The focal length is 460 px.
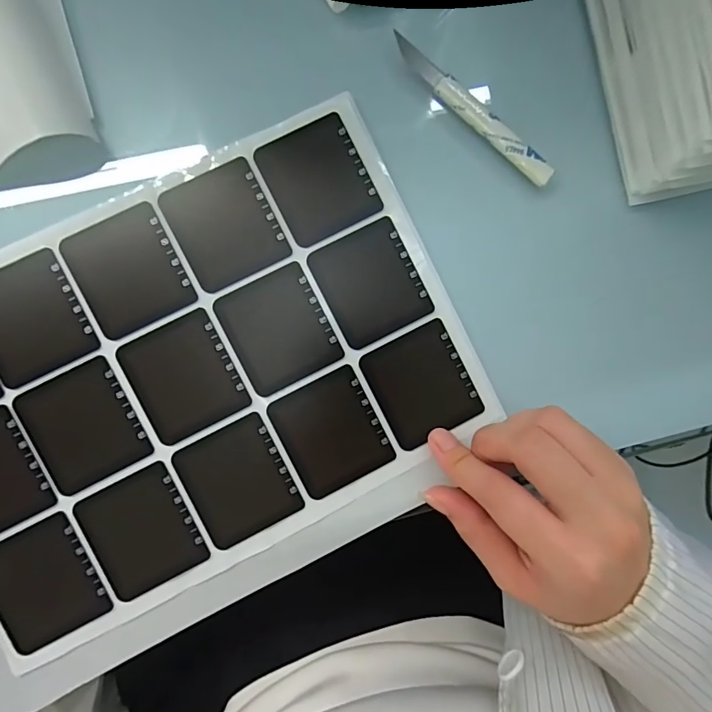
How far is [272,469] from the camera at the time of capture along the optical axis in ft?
0.765

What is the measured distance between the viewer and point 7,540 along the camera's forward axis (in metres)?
0.223

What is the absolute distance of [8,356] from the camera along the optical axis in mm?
222

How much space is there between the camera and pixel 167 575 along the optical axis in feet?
0.751

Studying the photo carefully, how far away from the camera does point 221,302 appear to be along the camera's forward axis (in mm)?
232

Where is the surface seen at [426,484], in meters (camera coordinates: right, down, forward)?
(0.037, 0.066, 0.236)

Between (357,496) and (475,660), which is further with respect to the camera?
(475,660)

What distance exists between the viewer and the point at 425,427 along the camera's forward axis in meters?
0.239

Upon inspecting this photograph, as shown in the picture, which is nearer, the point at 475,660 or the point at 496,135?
the point at 496,135

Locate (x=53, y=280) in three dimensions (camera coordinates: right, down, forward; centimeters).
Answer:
(-14.8, -3.7, 22.3)

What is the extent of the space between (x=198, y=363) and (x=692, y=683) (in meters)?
0.266

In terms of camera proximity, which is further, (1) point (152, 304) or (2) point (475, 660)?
(2) point (475, 660)

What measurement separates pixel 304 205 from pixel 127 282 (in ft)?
0.317

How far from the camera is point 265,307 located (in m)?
0.234

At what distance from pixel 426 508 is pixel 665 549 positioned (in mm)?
110

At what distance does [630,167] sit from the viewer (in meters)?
0.244

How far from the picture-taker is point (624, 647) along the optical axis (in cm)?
20.2

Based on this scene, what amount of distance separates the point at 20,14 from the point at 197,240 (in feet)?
0.444

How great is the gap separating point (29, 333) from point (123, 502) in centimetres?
9.5

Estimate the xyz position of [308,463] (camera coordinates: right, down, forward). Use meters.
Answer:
(-0.024, 0.055, 0.234)

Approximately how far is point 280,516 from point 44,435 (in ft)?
0.405
